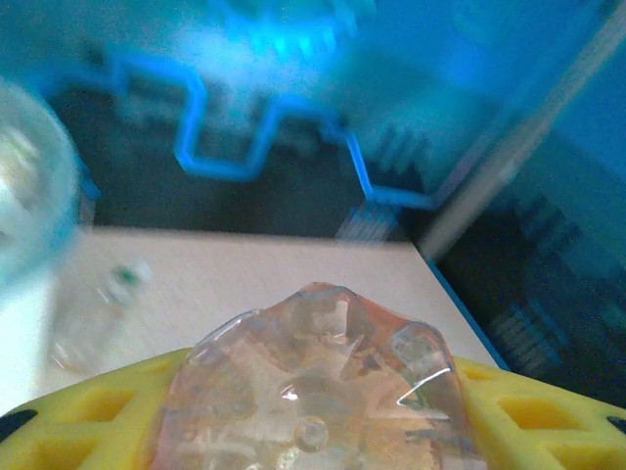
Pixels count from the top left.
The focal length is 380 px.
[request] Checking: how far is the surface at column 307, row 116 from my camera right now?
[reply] 609 mm from the camera.
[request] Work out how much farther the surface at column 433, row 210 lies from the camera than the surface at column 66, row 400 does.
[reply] 853 mm.
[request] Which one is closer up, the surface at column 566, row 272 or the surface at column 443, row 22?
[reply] The surface at column 443, row 22, I think.
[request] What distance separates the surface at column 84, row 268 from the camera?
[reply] 554 mm.
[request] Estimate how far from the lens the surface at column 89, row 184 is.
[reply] Its depth is about 555 mm.
